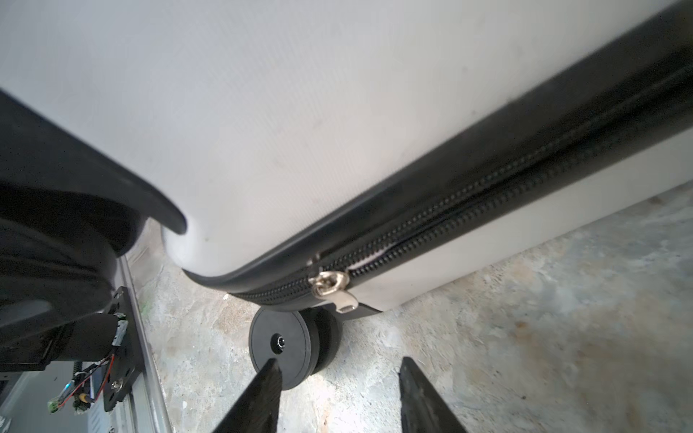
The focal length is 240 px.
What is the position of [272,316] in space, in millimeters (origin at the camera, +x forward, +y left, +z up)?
(179, 45, -57)

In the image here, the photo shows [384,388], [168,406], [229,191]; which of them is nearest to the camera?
[229,191]

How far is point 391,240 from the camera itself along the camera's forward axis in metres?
0.079

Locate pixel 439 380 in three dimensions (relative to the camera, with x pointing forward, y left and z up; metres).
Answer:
(0.154, -0.067, -0.087)

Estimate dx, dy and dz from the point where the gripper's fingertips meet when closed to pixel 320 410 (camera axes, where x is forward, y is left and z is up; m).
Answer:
(0.091, 0.009, -0.076)

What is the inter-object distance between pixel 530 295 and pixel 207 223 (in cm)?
17.6

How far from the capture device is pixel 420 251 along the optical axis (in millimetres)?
84

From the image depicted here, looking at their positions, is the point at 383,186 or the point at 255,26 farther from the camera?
the point at 383,186

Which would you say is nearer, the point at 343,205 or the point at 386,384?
the point at 343,205

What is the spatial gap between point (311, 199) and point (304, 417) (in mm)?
190

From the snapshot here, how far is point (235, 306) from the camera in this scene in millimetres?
282

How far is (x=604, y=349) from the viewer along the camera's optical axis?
123 millimetres

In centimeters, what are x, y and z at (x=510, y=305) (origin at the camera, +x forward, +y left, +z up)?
(14.9, -10.9, -4.1)

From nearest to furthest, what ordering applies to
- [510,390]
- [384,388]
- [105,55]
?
[105,55] → [510,390] → [384,388]

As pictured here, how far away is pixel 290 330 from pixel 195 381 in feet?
0.606

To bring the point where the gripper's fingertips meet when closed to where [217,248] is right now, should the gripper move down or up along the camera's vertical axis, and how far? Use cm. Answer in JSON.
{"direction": "up", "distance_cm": 4.6}

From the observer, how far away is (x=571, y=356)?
0.128m

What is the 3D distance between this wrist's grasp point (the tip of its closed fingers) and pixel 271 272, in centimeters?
4.4

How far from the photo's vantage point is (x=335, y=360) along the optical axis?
19.5 centimetres

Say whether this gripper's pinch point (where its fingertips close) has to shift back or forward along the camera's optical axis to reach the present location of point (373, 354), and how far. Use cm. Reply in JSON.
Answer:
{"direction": "forward", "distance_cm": 8.6}

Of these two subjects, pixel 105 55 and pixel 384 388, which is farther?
pixel 384 388

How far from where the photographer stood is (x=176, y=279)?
37.9 cm

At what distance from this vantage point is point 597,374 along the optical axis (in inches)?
4.75

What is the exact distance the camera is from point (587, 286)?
0.134 meters

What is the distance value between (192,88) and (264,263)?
0.165ft

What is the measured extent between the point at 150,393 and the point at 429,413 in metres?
0.381

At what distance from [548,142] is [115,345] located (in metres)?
0.520
